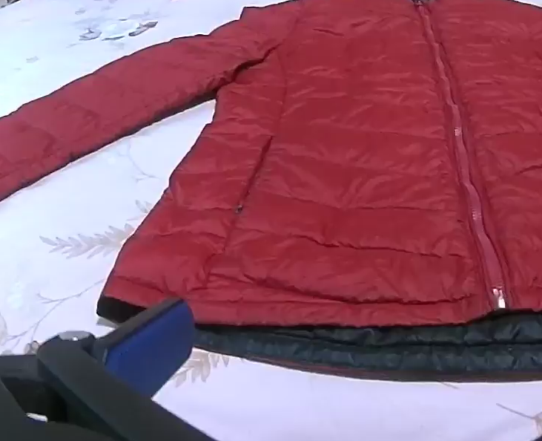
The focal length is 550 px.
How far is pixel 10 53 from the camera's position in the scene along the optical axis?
73.3cm

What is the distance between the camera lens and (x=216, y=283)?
0.340 meters

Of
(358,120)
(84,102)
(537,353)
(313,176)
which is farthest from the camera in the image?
(84,102)

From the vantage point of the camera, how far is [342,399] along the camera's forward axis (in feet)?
0.941

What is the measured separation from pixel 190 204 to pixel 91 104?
0.208 m

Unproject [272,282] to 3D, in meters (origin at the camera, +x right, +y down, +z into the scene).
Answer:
(0.000, 0.037, 0.334)

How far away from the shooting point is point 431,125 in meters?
0.448

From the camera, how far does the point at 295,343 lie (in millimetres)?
315

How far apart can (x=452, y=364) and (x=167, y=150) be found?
31.0 cm

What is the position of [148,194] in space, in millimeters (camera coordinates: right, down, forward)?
(-99, -20, 438)

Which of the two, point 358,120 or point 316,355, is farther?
point 358,120

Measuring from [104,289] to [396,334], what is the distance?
18.2 cm

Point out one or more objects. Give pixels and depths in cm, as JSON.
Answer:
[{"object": "bed", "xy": [19, 264], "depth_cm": 38.9}, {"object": "red jacket", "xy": [390, 145], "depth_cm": 43.4}]

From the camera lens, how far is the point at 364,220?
1.217 ft

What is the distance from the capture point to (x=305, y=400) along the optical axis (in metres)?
0.290

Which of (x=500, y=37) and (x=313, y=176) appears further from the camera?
(x=500, y=37)

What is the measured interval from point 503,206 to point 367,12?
40.3 centimetres

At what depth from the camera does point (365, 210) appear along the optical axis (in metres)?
0.380
